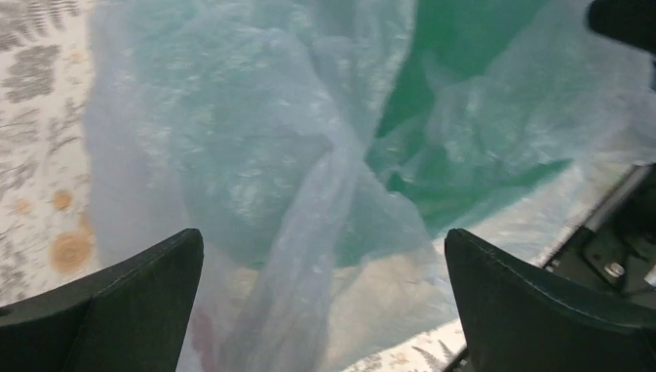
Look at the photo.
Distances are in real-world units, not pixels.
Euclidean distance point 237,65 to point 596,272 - 18 in.
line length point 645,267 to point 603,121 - 14 in.
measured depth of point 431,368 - 16 in.
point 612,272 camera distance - 17 in.
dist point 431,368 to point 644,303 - 10 in.
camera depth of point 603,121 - 7 in.
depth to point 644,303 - 17 in.
